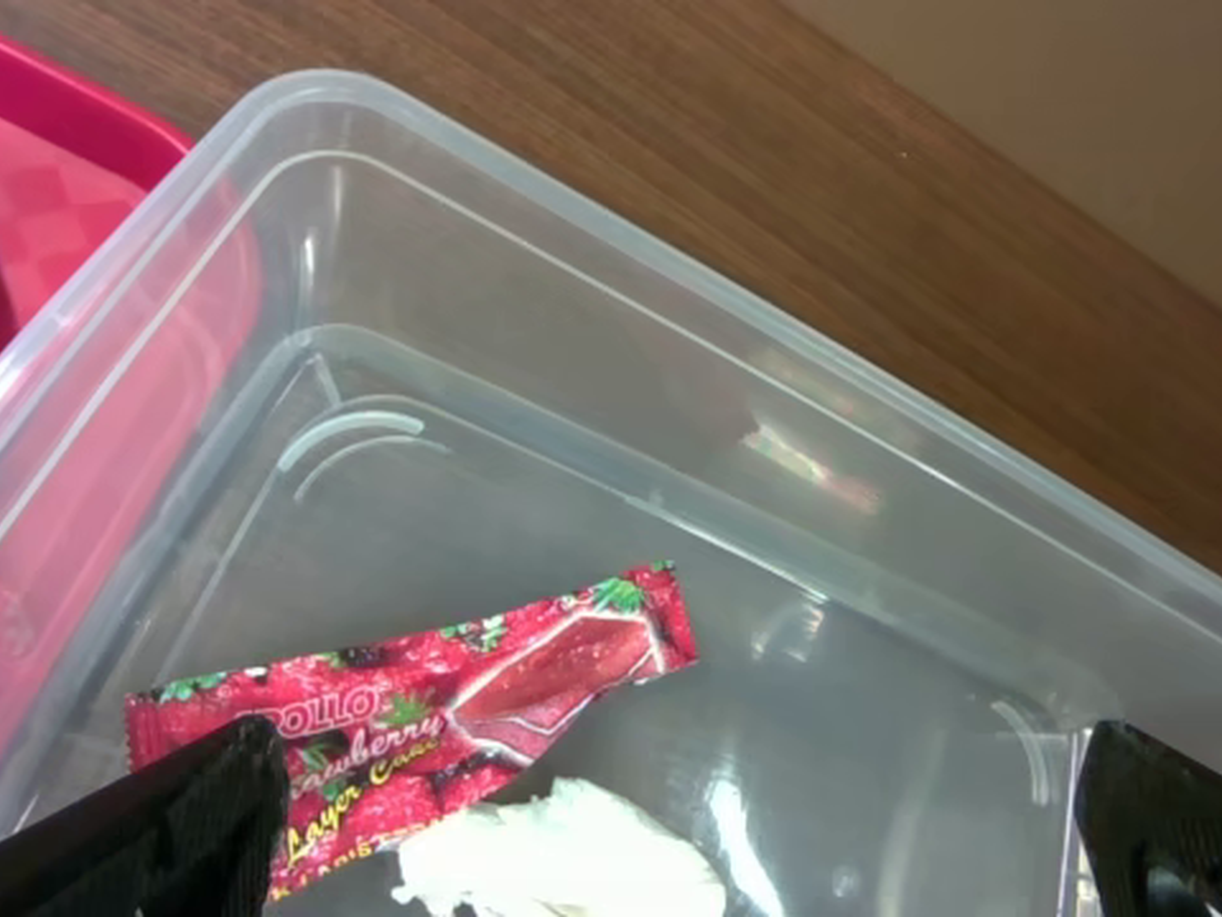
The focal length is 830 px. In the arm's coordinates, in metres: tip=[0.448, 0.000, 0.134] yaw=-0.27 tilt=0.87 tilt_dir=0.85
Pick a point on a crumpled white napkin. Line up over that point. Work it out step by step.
Crumpled white napkin: at (553, 854)
Where the gripper would land: (458, 745)
Error right in the image ≈ 0.024 m
Error up in the image ≈ -0.023 m
Image right, in the arm's axes = (cos(yaw), sin(yaw)) = (cos(-0.27), sin(-0.27)) = (0.964, -0.267)
Image up, in the arm's axes = (-sin(yaw), cos(yaw)) = (0.267, 0.964)
Move = error right · image right + error up · image up = 0.024 · (0.964, -0.267) + (-0.023) · (0.267, 0.964) = (0.017, -0.029) m
New position = tip + move = (0.448, 0.000) + (0.017, -0.029) = (0.465, -0.029) m
Distance to move = √(0.017² + (-0.029)²) = 0.034 m
Lined up before the move (within 0.02 m)? 0.034 ≥ 0.02, so no
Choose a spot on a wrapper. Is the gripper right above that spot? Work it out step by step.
Wrapper: at (426, 676)
Where the gripper would land: (458, 745)
Error right in the image ≈ -0.007 m
Error up in the image ≈ 0.016 m
Image right, in the arm's axes = (cos(yaw), sin(yaw)) = (cos(-0.27), sin(-0.27)) = (0.964, -0.267)
Image up, in the arm's axes = (-sin(yaw), cos(yaw)) = (0.267, 0.964)
Move = error right · image right + error up · image up = -0.007 · (0.964, -0.267) + 0.016 · (0.267, 0.964) = (-0.002, 0.017) m
New position = tip + move = (0.448, 0.000) + (-0.002, 0.017) = (0.446, 0.017) m
Distance to move = √((-0.002)² + 0.017²) = 0.017 m
Lined up (within 0.02 m)? 0.017 < 0.02, so yes
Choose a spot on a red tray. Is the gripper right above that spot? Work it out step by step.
Red tray: at (29, 177)
Where the gripper would land: (458, 745)
Error right in the image ≈ -0.115 m
Error up in the image ≈ 0.134 m
Image right, in the arm's axes = (cos(yaw), sin(yaw)) = (cos(-0.27), sin(-0.27)) = (0.964, -0.267)
Image up, in the arm's axes = (-sin(yaw), cos(yaw)) = (0.267, 0.964)
Move = error right · image right + error up · image up = -0.115 · (0.964, -0.267) + 0.134 · (0.267, 0.964) = (-0.075, 0.160) m
New position = tip + move = (0.448, 0.000) + (-0.075, 0.160) = (0.373, 0.160) m
Distance to move = √((-0.075)² + 0.160²) = 0.177 m
Lined up (within 0.02 m)? 0.177 ≥ 0.02, so no
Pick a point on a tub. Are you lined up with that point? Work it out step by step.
Tub: at (897, 436)
Where the gripper would land: (458, 745)
Error right in the image ≈ 0.078 m
Error up in the image ≈ 0.067 m
Image right, in the arm's axes = (cos(yaw), sin(yaw)) = (cos(-0.27), sin(-0.27)) = (0.964, -0.267)
Image up, in the arm's axes = (-sin(yaw), cos(yaw)) = (0.267, 0.964)
Move = error right · image right + error up · image up = 0.078 · (0.964, -0.267) + 0.067 · (0.267, 0.964) = (0.093, 0.044) m
New position = tip + move = (0.448, 0.000) + (0.093, 0.044) = (0.541, 0.044) m
Distance to move = √(0.093² + 0.044²) = 0.103 m
Lined up (within 0.02 m)? 0.103 ≥ 0.02, so no
